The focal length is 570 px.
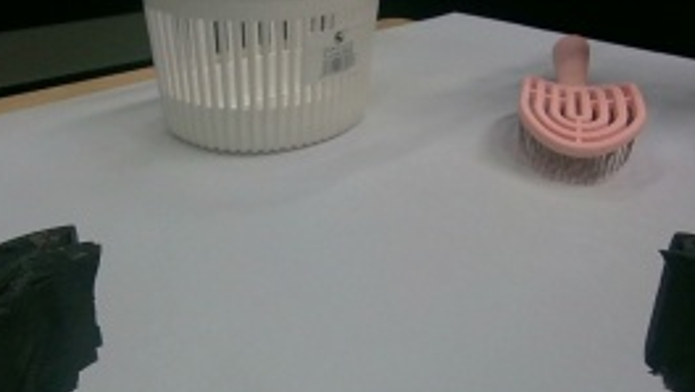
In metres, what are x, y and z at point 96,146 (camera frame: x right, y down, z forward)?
(-0.165, -0.033, 0.368)

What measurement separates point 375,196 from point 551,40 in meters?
0.423

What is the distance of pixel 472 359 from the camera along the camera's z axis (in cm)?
21.5

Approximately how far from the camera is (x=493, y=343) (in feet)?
0.733

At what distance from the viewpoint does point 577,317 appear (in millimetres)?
240

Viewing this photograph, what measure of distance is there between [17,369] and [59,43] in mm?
1939

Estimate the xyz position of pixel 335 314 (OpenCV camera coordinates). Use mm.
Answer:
(-5, 49, 233)

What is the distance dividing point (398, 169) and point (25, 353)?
29.7 centimetres

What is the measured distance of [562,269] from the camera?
269 mm

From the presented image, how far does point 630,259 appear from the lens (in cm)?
28.0

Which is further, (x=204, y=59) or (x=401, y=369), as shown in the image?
(x=204, y=59)

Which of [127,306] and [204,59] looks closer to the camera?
[127,306]

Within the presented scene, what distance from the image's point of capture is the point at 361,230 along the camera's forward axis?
29.1 cm

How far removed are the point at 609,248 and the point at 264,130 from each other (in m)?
0.203

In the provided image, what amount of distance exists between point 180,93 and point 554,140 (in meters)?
0.227

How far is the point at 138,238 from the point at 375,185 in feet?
0.444

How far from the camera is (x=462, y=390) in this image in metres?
0.201

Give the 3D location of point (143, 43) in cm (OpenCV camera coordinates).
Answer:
(-69.4, -51.7, 193.0)

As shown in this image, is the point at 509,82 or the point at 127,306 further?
the point at 509,82

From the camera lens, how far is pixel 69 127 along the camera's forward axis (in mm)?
395

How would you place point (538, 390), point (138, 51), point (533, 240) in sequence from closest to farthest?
point (538, 390)
point (533, 240)
point (138, 51)

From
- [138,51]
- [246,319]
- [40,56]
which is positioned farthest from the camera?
[138,51]

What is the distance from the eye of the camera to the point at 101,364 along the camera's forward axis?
201 millimetres
